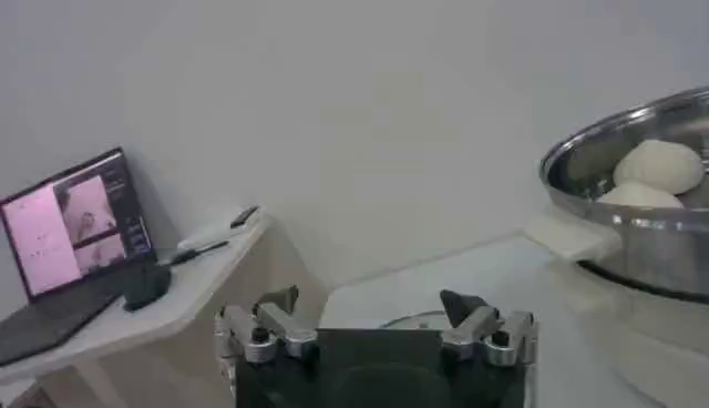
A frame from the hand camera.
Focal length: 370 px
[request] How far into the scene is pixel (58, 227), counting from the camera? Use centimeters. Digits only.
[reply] 82.5
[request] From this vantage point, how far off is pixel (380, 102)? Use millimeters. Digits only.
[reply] 672
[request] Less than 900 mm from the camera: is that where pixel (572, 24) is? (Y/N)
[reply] Y
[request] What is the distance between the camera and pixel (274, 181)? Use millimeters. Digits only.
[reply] 757
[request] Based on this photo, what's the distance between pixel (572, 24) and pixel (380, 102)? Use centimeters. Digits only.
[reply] 32.7
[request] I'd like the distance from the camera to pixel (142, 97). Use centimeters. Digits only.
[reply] 74.5
